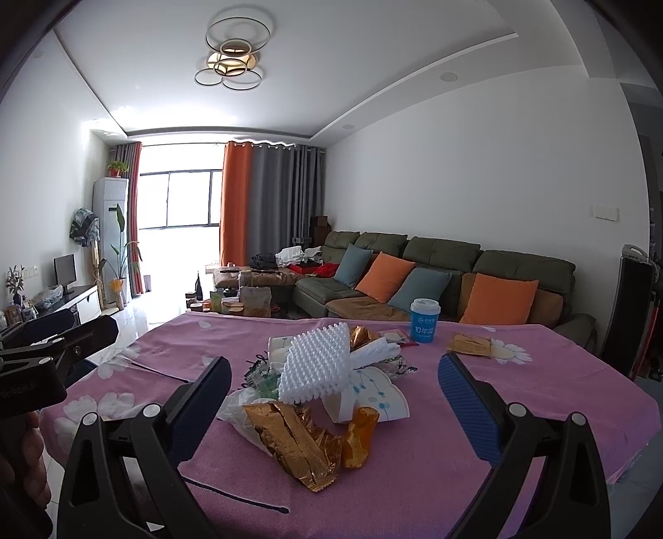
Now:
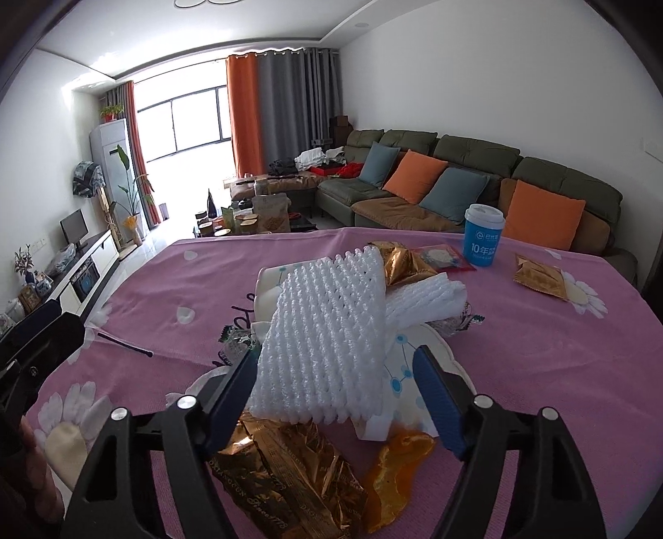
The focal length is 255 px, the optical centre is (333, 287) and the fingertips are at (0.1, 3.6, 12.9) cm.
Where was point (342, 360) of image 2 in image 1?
[326, 375]
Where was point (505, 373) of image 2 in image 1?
[430, 397]
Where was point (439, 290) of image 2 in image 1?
[380, 345]
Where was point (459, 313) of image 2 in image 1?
[393, 358]
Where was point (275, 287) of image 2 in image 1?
[281, 348]
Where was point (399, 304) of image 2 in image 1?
[357, 353]
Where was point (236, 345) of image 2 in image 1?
[259, 375]
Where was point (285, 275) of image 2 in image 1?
[289, 340]
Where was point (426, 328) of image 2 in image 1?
[375, 369]
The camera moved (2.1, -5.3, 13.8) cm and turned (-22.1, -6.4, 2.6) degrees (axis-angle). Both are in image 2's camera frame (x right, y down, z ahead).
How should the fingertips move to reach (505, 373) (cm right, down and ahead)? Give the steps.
Same point in image 1: (430, 397)
Lens distortion: large, but it has little effect on this depth
With the camera's turn undone = (430, 397) rotated by (22.1, 6.4, -2.6) degrees = (457, 290)
Disparity in y = 290 - 373 = -83 px
Pixels from centre = 290 - 287 = 3 px
Depth = (focal length · move down - pixels from centre · move ahead) / disparity = (255 · (-5.3) - 3 · 13.8) / (-83) = (-1351.5 - 41.4) / (-83) = -1392.9 / (-83) = 16.8 cm
Right of the camera ≈ 14.3 cm
Down from the camera ≈ 7.1 cm
From the fingertips = (right, down, depth) - fingertips = (14.3, 7.1, 16.8) - (0.1, 3.6, 12.9) = (14.2, 3.5, 3.9) cm
Between the fingers? no
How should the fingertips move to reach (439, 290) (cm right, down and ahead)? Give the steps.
Same point in image 1: (380, 345)
Lens distortion: small
With the camera's turn undone = (380, 345) rotated by (22.1, 6.4, -2.6) degrees = (410, 243)
Disparity in y = 243 - 290 = -47 px
Pixels from centre = 243 - 287 = -44 px
Depth = (focal length · move down - pixels from centre · move ahead) / disparity = (255 · (-5.3) - (-44) · 13.8) / (-47) = (-1351.5 - (-607.2)) / (-47) = -744.3 / (-47) = 15.8 cm
Right of the camera ≈ 7.0 cm
Down from the camera ≈ 0.2 cm
From the fingertips = (right, down, depth) - fingertips = (7.0, 0.2, 15.8) - (0.1, 3.6, 12.9) = (6.9, -3.4, 2.9) cm
Between the fingers? no
